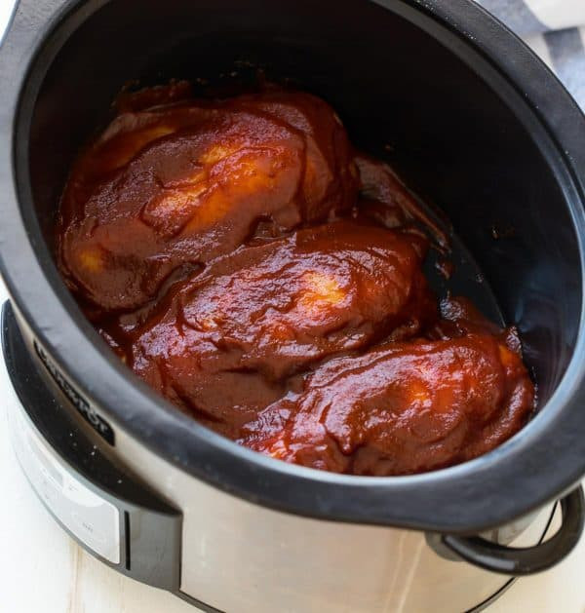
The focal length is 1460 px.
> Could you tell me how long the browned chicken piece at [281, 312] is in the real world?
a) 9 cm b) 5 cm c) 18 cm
c
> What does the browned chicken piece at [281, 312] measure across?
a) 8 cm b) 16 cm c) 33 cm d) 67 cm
a
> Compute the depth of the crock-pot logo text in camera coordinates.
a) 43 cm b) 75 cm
b
